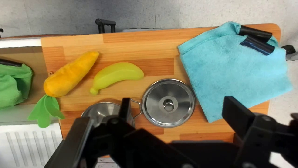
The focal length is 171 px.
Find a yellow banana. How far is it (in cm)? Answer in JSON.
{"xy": [117, 74], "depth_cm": 28.1}
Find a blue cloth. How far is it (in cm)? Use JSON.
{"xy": [232, 70], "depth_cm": 27.9}
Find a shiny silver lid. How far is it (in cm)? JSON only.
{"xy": [169, 105], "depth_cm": 31.5}
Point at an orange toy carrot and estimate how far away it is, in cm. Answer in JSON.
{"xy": [70, 73], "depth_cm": 27.5}
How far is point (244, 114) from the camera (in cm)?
12.8
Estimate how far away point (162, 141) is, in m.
0.089
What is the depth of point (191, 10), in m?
0.774
